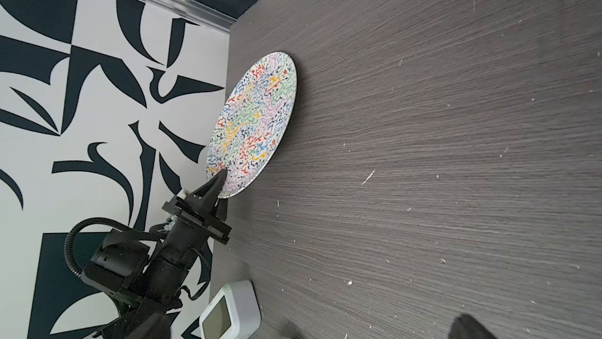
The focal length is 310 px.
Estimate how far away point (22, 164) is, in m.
0.530
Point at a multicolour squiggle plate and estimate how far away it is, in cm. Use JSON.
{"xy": [257, 110], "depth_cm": 53.3}
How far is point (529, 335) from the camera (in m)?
0.220
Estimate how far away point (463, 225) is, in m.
0.264
